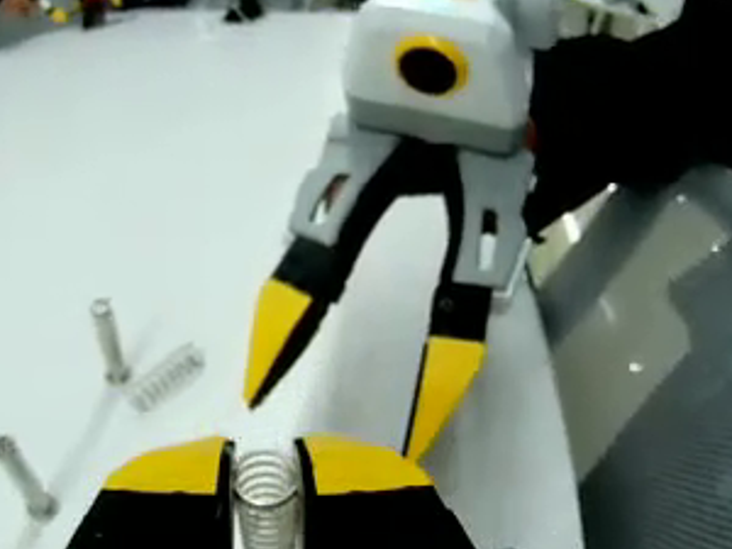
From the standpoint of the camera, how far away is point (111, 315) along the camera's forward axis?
0.252 m

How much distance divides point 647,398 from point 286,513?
26.0 cm

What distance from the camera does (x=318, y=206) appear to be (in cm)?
21.1

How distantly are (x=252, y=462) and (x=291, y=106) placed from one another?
0.669m

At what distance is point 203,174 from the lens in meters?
0.509

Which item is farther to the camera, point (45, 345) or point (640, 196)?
point (640, 196)

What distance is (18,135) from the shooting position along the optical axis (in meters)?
0.555

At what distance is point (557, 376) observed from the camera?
358 mm

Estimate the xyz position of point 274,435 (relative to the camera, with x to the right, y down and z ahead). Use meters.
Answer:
(-0.046, 0.089, 0.270)

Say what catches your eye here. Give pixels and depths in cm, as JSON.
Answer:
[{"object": "spring", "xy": [264, 503], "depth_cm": 11.3}]

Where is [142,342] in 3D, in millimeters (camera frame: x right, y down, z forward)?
(-141, 47, 310)

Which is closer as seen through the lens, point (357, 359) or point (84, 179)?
point (357, 359)

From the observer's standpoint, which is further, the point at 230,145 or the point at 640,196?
the point at 230,145

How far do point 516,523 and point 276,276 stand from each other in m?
0.178

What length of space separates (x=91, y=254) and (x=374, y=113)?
0.938ft

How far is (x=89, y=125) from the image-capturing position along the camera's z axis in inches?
23.62

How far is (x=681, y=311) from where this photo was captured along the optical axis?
0.292m

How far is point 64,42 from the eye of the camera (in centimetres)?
106.5
